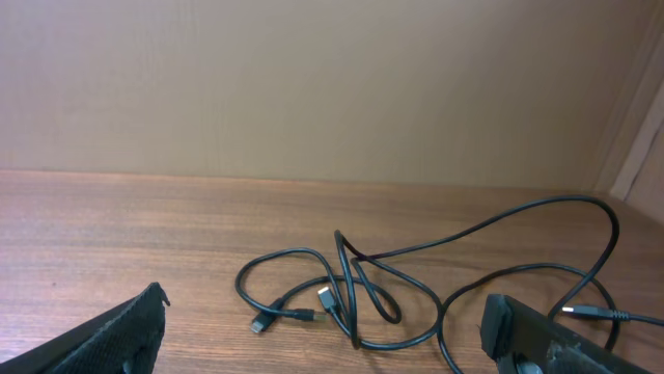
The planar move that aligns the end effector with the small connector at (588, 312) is 265mm to the right and 188mm down.
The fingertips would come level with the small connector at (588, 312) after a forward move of 187mm.
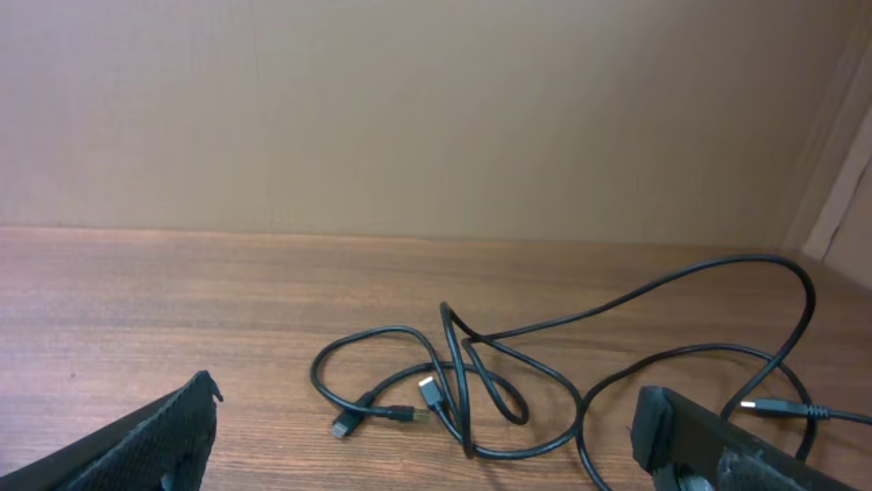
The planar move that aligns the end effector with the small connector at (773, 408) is 265mm to the right and 186mm down.
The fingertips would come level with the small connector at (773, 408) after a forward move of 187mm.
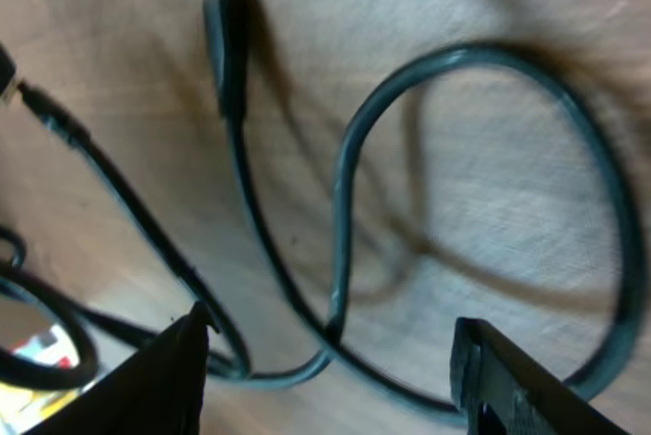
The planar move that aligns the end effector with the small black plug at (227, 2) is 34mm to the left and 52mm up.
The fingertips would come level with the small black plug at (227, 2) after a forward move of 89mm.
